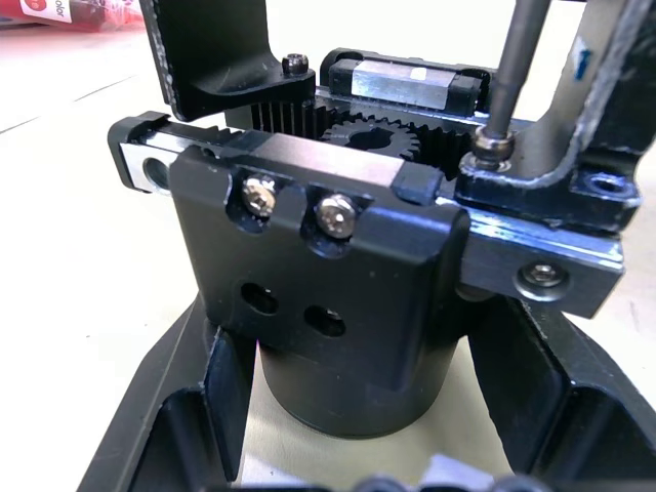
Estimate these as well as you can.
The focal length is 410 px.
<question>Roughly how far is point (345, 119) from point (347, 79) in the actual scene? (in mm)</question>
<answer>~8 mm</answer>
<question>Report the depth value at point (305, 446). (in mm)</question>
<answer>~90 mm</answer>
<question>please estimate depth for point (347, 79)
(in mm)</question>
<answer>~78 mm</answer>
<question>Give the 3D distance separating point (347, 407) and point (393, 151). (in mm)</question>
<answer>~48 mm</answer>
<question>I want to know how far point (195, 329) is from the camera. (in mm)</question>
<answer>~68 mm</answer>
<question>In the actual world, point (424, 464) is how far from point (195, 329)? (in mm)</question>
<answer>~59 mm</answer>
